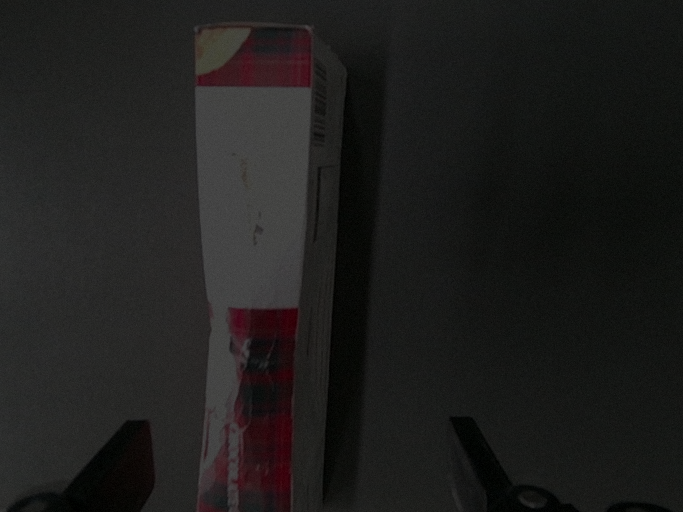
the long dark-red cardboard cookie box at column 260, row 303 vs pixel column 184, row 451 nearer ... the long dark-red cardboard cookie box at column 260, row 303
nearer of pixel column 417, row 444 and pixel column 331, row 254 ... pixel column 331, row 254
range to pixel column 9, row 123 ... 0.281 meters
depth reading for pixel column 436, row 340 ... 0.265 meters
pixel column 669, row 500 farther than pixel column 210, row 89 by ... 0.102 meters
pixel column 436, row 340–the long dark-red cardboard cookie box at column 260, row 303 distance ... 0.122 meters
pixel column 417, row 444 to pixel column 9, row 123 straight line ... 0.290 meters
